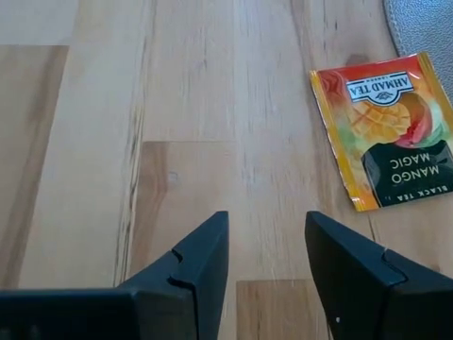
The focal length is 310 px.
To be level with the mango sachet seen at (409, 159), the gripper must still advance 4 cm.
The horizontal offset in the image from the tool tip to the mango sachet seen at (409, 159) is 7 cm to the right.
